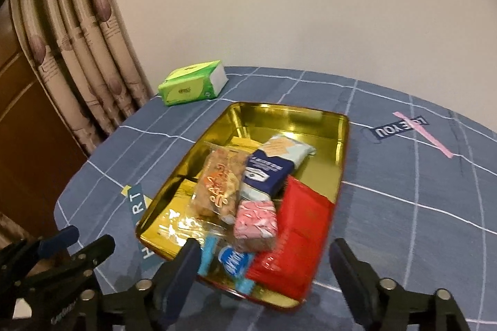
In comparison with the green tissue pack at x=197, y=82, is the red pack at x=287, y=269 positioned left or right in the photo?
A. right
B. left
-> A.
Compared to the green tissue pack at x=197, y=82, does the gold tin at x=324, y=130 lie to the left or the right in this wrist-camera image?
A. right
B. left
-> A.
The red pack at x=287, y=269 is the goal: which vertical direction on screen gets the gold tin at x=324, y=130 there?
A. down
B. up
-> A.
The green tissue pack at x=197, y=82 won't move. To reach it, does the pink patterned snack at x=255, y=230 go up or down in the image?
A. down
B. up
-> B.
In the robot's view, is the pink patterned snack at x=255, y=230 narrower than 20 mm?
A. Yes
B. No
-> B.
